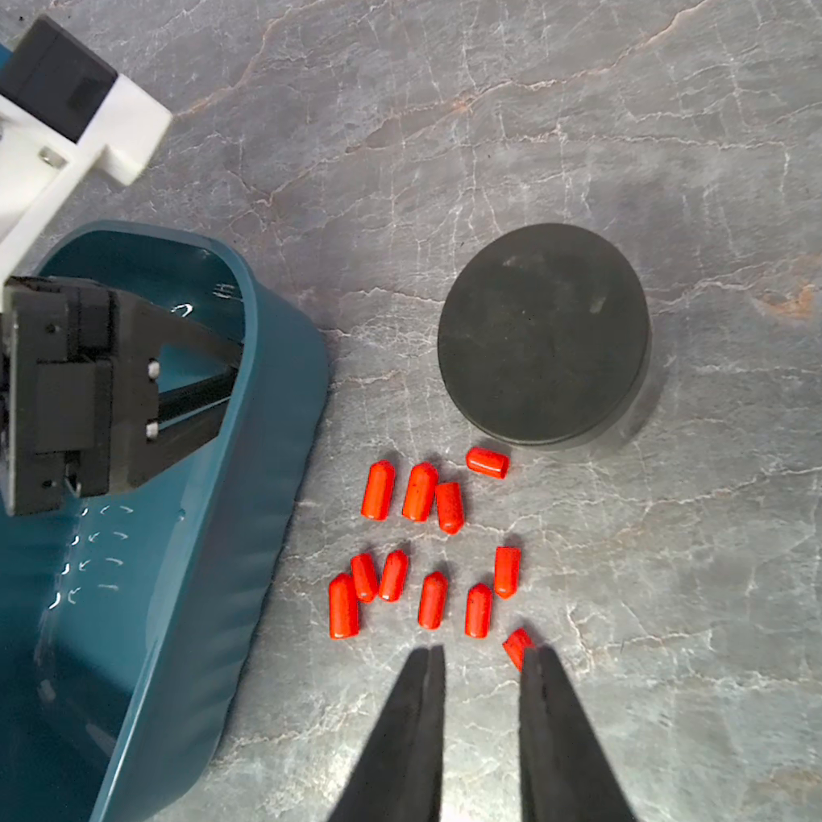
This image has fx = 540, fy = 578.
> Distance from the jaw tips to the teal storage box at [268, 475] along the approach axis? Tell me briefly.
The teal storage box is 0.123m ahead.
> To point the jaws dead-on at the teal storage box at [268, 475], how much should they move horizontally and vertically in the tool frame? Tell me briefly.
Move 0.089m to the left and 0.049m down.
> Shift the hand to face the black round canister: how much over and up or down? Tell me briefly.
The move is 0.019m to the right and 0.023m up.
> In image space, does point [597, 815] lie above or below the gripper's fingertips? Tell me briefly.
In the image, point [597, 815] is below the gripper's fingertips.
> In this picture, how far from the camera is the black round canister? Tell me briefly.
I'd say 0.170m.
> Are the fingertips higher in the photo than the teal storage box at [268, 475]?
No.
